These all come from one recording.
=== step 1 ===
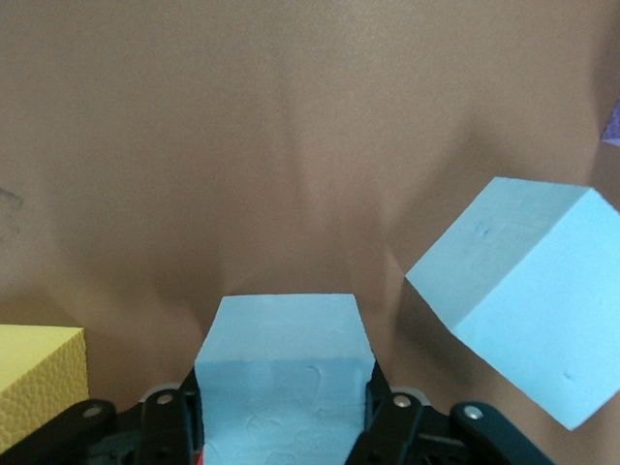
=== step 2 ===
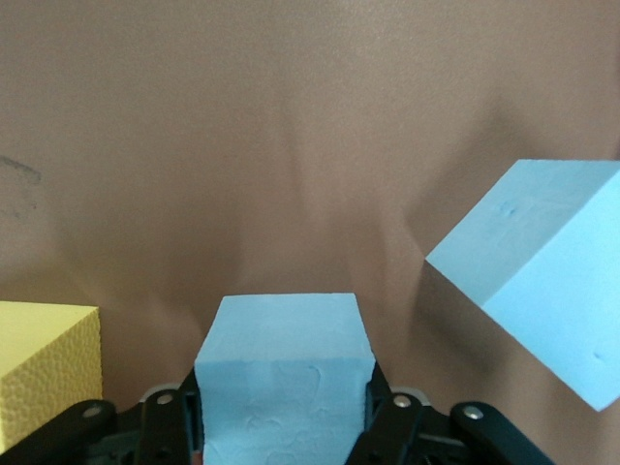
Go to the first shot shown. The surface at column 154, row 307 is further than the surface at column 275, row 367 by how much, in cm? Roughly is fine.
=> Around 5 centimetres.
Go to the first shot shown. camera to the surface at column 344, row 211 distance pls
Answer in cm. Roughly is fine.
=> Around 17 centimetres.
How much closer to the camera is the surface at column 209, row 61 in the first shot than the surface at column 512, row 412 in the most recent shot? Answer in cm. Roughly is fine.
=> 4 centimetres.
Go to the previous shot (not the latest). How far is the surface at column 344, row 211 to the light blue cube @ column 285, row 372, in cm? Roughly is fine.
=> Around 8 centimetres.
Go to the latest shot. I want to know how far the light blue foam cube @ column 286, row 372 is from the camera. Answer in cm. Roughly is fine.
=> Around 12 centimetres.
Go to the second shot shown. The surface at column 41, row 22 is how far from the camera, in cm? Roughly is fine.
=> Around 15 centimetres.
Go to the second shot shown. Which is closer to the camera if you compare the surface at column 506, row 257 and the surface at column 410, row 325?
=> The surface at column 506, row 257.
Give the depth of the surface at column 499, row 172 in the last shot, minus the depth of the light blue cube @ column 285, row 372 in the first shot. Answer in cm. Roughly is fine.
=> 4 centimetres.
